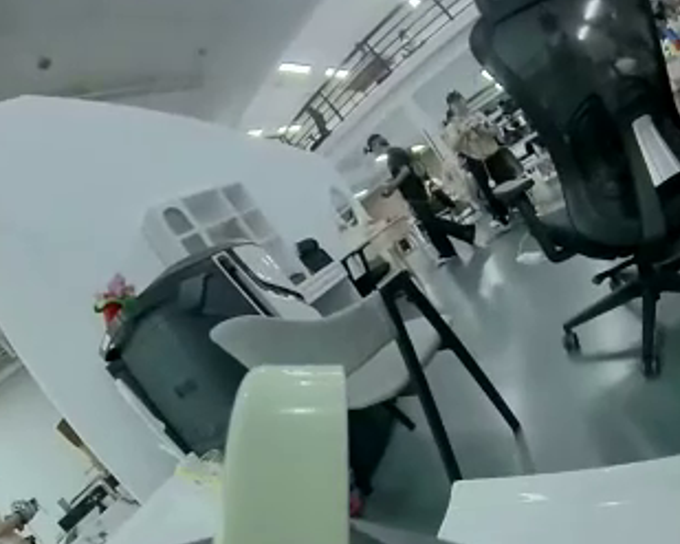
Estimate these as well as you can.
If I'm looking through this camera, how far away is the point at (148, 249)?
roughly 2.37 m
Which is farther out, the point at (480, 316) or the point at (179, 351)?
the point at (480, 316)
Which is closer: the point at (29, 265), the point at (194, 148)?
the point at (29, 265)
